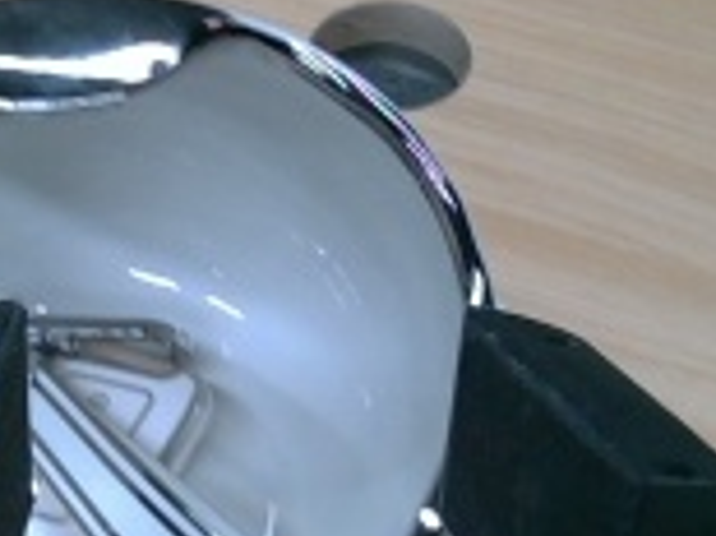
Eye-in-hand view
| point x=464, y=99–the cup at x=76, y=371 distance | 16.4cm. |
| the cup at x=76, y=371 distance from viewpoint | 19.6cm. |
| camera range to point x=404, y=159 | 15.9cm. |
| depth at point x=108, y=302 | 21.1cm. |
